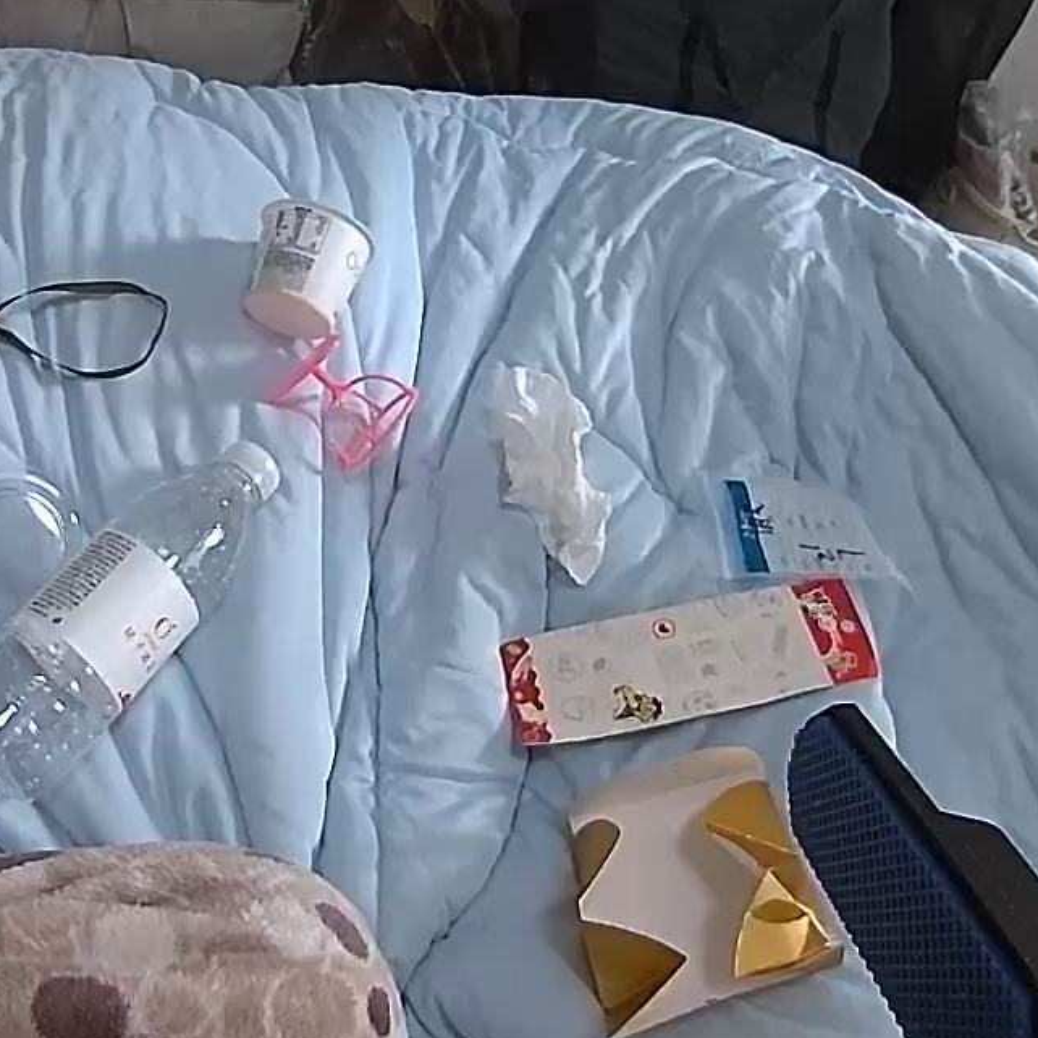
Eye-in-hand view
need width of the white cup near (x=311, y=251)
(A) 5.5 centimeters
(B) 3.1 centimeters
A

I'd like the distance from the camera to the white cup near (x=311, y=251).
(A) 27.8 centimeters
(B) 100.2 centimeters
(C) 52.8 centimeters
C

